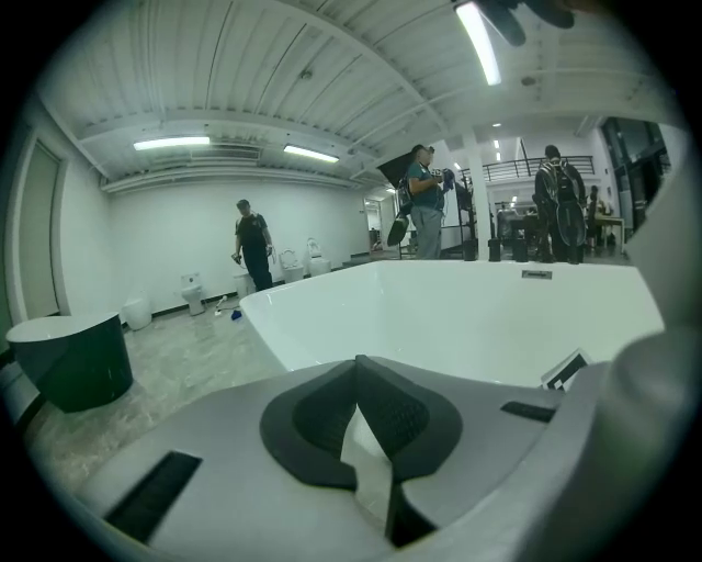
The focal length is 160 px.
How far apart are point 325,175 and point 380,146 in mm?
1626

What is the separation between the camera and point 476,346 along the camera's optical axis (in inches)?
21.88

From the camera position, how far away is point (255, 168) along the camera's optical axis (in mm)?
2645

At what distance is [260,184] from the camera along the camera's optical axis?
3.146 m

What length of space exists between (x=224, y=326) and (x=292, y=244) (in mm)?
2628

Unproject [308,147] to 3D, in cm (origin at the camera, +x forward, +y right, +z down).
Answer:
(269.7, -88.8, -259.6)

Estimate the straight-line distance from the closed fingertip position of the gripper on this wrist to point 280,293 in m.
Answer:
0.505

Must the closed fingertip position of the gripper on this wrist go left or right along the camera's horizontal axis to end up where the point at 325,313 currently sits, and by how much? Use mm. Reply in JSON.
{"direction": "left", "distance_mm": 120}

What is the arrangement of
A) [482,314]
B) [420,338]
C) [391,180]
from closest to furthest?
[482,314]
[420,338]
[391,180]

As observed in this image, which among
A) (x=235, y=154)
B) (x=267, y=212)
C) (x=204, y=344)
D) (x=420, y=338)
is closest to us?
(x=420, y=338)

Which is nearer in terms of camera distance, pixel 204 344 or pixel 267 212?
pixel 204 344

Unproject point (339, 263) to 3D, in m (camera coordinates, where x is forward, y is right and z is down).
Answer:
(4.836, -0.428, -0.468)

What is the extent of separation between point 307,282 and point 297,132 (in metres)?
2.895

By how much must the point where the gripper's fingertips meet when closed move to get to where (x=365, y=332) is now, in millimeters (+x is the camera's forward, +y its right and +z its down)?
(627, 45, 185)

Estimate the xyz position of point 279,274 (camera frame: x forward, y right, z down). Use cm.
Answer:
(355.4, -168.5, -11.2)

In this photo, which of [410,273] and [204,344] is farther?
[204,344]

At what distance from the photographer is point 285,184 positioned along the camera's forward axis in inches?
139.35

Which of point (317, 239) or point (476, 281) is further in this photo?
point (317, 239)

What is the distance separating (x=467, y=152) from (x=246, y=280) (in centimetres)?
445.0

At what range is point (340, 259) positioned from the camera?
4.843m

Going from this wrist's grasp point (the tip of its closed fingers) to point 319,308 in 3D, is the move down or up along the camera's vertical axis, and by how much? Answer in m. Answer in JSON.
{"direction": "down", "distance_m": 0.058}

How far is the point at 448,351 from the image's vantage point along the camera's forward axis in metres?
0.639

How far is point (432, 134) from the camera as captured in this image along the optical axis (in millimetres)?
2378

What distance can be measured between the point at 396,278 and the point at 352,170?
14.254ft

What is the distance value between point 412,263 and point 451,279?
0.194 metres

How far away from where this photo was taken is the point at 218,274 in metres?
2.785

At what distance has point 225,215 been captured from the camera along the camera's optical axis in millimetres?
2751
